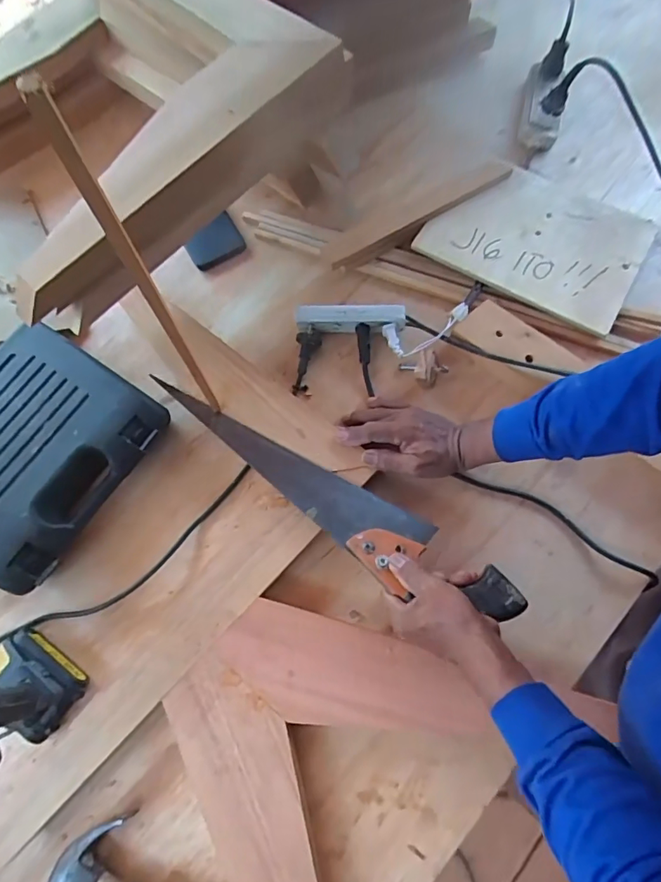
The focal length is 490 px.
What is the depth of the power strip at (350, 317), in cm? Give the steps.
Edges: (295, 319), (406, 319)
Actual size ≈ 14.7 cm
Size in the image = 406 - 295 = 111 px
Distance = focal length × actual size / size in the image = 490 × 14.7 / 111 = 64.9 cm
